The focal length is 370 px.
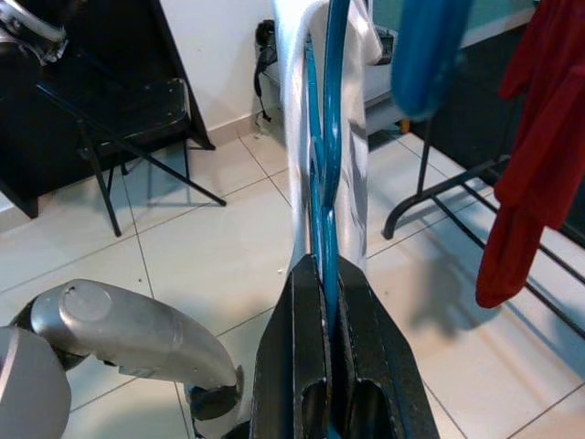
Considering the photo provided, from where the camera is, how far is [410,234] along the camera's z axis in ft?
3.646

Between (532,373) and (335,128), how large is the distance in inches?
37.87

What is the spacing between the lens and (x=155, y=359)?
0.460 metres

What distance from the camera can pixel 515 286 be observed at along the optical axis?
788 millimetres

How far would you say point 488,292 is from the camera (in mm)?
825

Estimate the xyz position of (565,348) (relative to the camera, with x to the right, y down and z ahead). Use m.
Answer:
(0.620, 0.309, 0.838)

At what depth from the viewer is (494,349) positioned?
854mm

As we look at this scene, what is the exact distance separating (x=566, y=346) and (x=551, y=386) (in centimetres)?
11.0

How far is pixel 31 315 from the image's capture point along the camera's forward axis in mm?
386

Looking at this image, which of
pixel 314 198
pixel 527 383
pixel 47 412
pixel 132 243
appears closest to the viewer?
pixel 314 198

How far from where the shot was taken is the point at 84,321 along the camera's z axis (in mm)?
390

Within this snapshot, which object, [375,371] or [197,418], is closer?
[375,371]

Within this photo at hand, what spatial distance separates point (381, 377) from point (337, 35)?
72 mm

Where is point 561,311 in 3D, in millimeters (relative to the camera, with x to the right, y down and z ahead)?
(649, 238, 889)

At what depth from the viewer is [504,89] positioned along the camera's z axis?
67.6cm

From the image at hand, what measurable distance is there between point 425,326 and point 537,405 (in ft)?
0.854

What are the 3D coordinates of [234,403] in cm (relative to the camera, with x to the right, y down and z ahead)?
(-9.5, 31.7, 61.5)

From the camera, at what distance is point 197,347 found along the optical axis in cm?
51.9

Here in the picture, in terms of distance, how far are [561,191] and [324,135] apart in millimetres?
624

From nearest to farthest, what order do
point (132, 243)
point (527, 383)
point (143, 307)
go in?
point (143, 307) < point (527, 383) < point (132, 243)

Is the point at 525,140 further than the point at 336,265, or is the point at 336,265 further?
the point at 525,140

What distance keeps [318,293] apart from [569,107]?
1.983 feet

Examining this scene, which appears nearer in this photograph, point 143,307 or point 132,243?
point 143,307
